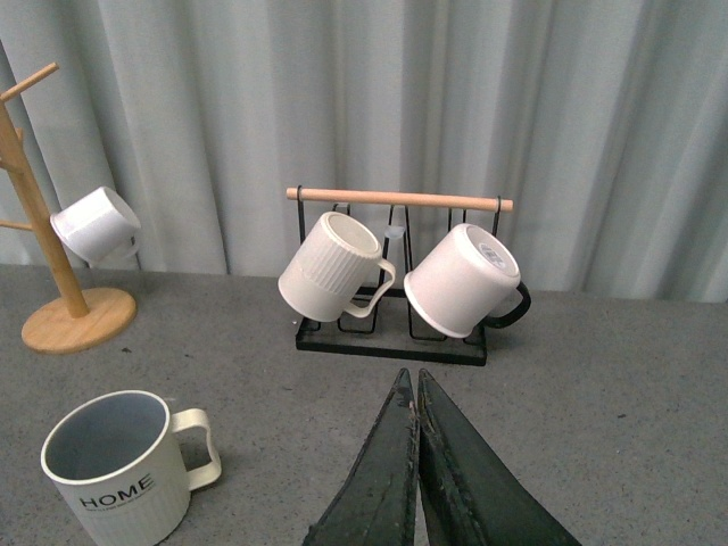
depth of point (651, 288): 0.646 meters
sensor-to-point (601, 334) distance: 0.570 meters
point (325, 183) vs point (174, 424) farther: point (325, 183)
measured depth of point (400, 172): 0.592 meters
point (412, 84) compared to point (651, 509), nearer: point (651, 509)
